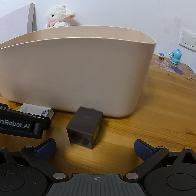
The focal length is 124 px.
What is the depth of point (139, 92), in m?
0.157
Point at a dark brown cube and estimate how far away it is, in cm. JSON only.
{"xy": [85, 127], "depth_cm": 13.7}
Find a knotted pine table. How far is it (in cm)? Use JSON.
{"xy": [171, 114], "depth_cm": 19.9}
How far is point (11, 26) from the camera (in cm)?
49.6
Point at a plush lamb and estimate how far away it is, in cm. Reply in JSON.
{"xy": [58, 16], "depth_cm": 40.5}
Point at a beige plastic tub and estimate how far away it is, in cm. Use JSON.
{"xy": [70, 70], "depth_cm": 12.9}
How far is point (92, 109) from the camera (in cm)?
16.0
